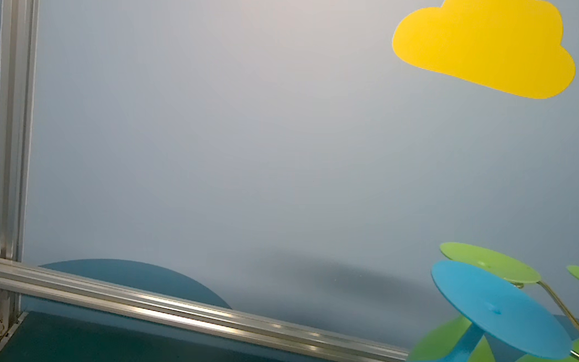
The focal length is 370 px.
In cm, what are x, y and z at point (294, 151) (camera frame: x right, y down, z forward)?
(0.2, -3.7, 54.6)

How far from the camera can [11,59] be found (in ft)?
1.369

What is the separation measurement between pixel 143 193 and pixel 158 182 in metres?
0.027

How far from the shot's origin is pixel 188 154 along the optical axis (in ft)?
1.702

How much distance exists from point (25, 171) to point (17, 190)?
1.09 inches

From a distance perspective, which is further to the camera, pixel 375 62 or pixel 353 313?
pixel 353 313

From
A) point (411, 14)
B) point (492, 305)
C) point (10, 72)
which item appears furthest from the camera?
point (411, 14)

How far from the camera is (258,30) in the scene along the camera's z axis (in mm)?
489

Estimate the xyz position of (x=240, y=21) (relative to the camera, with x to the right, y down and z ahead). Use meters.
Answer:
(-0.067, -0.192, 0.482)

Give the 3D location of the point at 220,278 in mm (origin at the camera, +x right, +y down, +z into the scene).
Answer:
(-114, 148, 586)

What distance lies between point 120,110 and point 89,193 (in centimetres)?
12.8

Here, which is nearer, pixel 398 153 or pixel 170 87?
pixel 170 87

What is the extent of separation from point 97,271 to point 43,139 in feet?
0.681

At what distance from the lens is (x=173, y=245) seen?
0.555 meters

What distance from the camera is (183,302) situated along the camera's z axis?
0.553 meters

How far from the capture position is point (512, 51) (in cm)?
56.0

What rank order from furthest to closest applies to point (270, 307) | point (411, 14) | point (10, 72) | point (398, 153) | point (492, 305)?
point (270, 307) → point (398, 153) → point (411, 14) → point (10, 72) → point (492, 305)

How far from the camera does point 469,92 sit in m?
0.566

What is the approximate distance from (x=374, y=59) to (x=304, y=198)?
0.659 ft

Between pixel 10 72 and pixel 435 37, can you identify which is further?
pixel 435 37

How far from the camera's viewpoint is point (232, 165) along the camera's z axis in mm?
535

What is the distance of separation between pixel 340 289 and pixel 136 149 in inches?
14.99

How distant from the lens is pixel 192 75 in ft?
1.604
